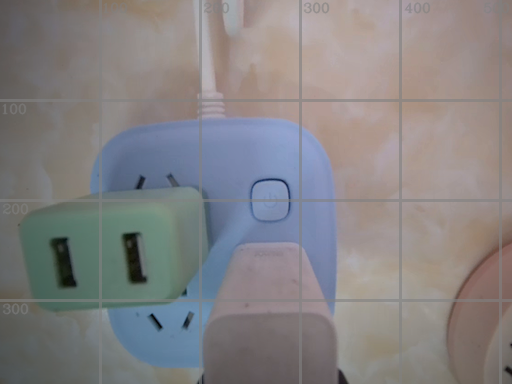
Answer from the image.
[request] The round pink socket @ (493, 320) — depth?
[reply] 13.6 centimetres.
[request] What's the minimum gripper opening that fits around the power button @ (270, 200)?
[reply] 1.5 centimetres.
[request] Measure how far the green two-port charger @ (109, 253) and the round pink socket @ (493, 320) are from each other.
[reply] 15.5 centimetres.
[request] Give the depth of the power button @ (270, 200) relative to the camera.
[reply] 12.0 centimetres.
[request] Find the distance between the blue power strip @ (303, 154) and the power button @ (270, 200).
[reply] 2.1 centimetres.
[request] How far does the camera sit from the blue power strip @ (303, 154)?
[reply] 11.7 centimetres.
